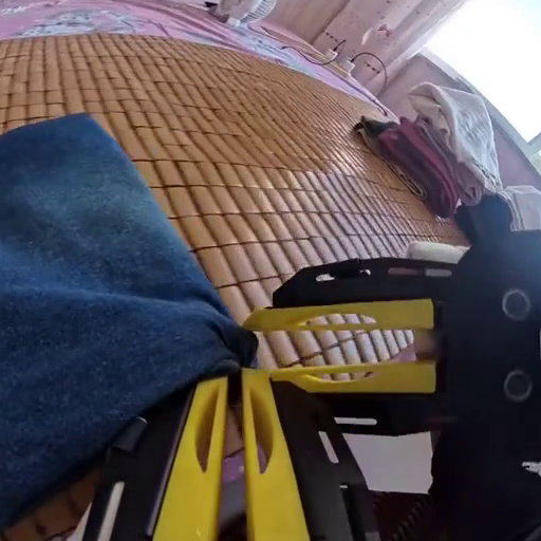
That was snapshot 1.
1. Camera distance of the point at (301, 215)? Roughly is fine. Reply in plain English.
Maybe 14in.
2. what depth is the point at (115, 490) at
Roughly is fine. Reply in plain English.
2in or so.
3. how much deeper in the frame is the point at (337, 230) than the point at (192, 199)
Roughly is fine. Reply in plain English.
Close to 4in.
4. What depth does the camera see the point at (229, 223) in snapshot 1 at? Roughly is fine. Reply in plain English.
The point at (229, 223) in snapshot 1 sits about 11in away.
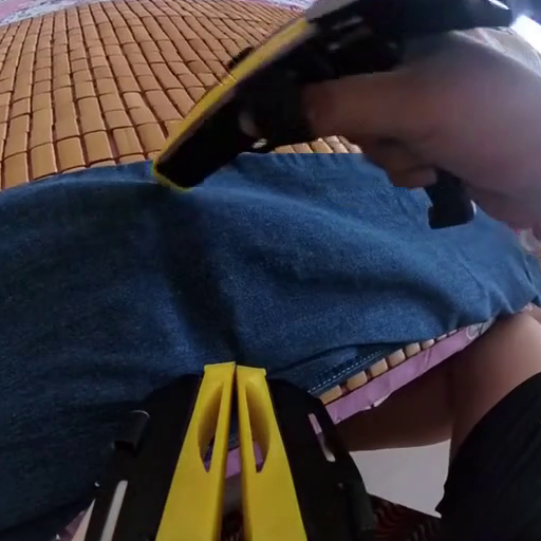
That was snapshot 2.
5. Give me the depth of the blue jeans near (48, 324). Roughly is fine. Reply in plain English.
It's about 5in away.
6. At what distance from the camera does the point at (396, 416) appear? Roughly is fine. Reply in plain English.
That's 18in.
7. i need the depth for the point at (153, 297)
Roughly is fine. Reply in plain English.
The depth is 6in.
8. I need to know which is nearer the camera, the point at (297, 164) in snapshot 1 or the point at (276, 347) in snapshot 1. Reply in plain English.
The point at (276, 347) in snapshot 1 is nearer.
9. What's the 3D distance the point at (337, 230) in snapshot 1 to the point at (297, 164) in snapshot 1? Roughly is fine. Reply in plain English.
Looks like 5in.
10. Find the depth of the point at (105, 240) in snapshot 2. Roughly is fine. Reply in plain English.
Estimated at 6in.
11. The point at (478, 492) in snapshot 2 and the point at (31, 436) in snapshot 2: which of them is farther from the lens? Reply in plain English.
The point at (478, 492) in snapshot 2 is further away.
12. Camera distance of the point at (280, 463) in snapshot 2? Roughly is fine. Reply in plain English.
The camera is 3in from the point at (280, 463) in snapshot 2.
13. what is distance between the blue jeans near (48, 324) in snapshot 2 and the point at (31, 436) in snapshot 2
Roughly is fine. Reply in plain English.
2in or so.
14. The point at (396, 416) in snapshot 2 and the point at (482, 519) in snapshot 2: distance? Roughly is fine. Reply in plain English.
Roughly 11in.
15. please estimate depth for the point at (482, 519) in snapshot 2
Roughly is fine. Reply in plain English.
It's about 7in away.
